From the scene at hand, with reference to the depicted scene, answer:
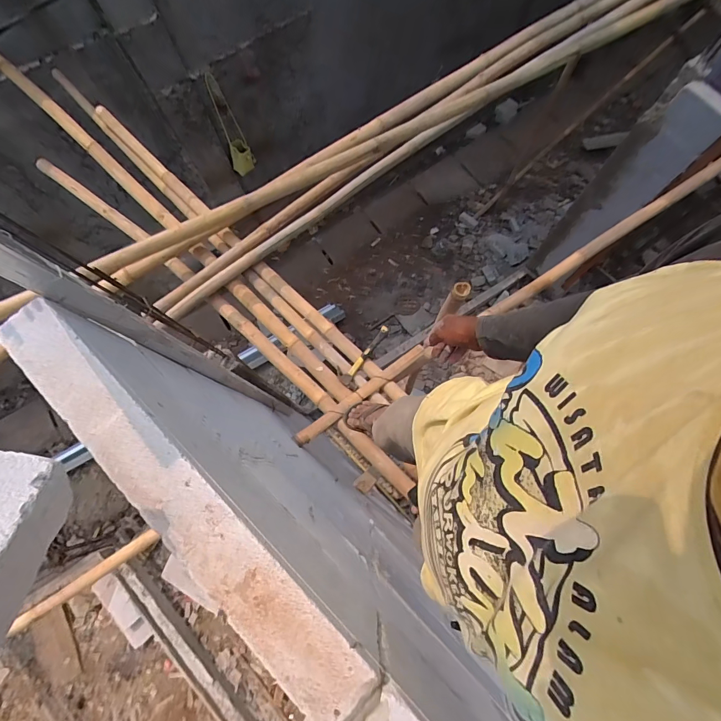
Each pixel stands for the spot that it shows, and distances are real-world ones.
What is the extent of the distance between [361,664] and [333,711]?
0.047 metres

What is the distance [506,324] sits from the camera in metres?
0.600

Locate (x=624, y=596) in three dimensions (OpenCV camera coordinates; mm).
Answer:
(110, 98, 163)

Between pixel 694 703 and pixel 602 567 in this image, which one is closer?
pixel 694 703

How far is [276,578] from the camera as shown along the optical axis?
0.406 m

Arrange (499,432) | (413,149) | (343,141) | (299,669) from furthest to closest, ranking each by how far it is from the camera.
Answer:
(413,149), (343,141), (299,669), (499,432)

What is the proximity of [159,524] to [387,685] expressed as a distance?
28.7cm

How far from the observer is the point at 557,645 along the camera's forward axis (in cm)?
18.2

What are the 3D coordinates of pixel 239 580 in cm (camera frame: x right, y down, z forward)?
(-12.6, 22.9, 40.6)

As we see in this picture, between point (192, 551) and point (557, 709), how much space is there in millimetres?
361

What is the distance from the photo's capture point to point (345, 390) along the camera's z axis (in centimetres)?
144.7

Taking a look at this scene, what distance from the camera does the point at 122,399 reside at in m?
0.460

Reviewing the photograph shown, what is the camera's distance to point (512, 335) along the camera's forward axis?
58.9 cm

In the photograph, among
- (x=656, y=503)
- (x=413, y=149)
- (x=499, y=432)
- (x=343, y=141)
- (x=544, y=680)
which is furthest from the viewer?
(x=413, y=149)

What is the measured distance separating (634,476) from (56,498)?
42.0 cm

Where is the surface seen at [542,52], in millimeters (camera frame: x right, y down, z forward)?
(903, -1526, 1941)

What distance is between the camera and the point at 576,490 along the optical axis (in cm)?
20.7

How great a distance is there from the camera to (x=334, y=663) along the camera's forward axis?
1.263 feet

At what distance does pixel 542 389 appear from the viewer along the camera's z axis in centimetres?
24.4

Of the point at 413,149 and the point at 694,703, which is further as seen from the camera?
the point at 413,149

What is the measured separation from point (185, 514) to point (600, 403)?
0.411m

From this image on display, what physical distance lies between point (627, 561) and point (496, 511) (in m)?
0.107

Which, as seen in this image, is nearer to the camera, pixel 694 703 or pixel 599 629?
pixel 694 703
